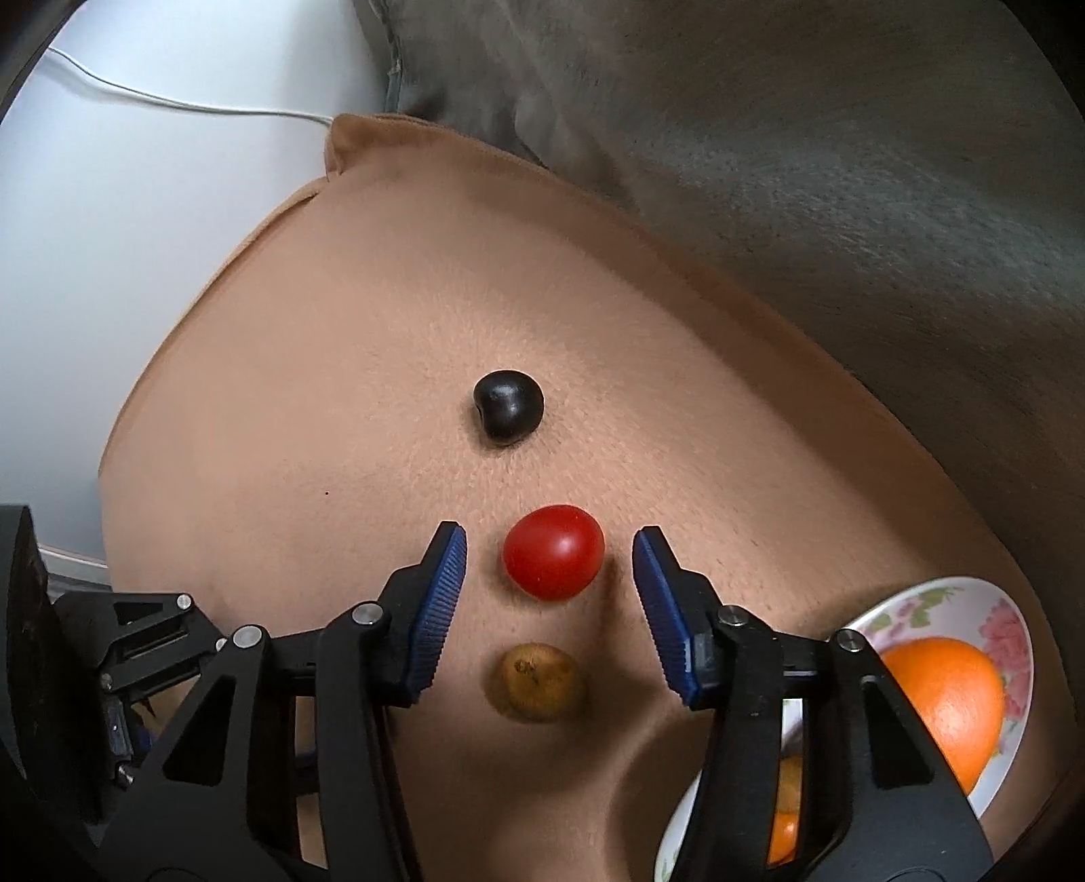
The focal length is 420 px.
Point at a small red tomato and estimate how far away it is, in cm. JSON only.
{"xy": [554, 552], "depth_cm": 12.3}
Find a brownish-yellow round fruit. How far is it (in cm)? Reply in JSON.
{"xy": [536, 682], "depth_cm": 11.3}
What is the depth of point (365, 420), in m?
0.180
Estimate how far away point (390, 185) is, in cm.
23.5
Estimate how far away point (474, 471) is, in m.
0.163
